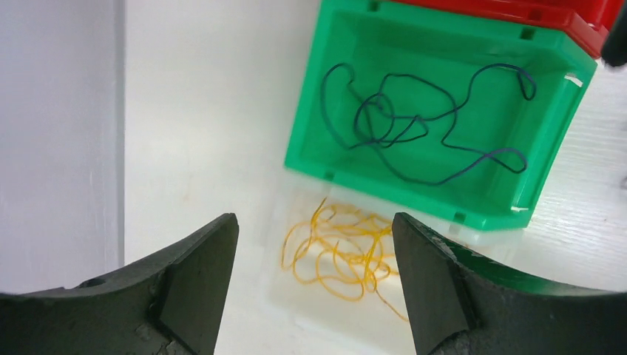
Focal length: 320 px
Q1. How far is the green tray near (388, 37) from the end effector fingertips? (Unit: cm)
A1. around 16.3 cm

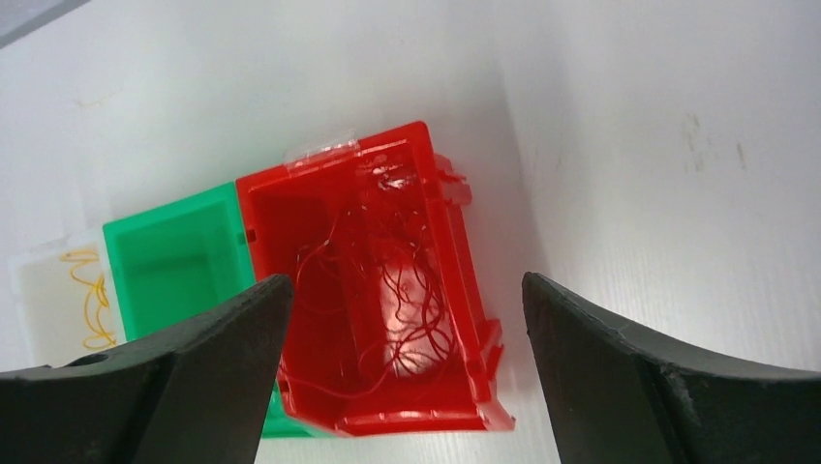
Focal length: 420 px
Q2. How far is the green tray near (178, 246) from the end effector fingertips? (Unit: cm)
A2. around 23.5 cm

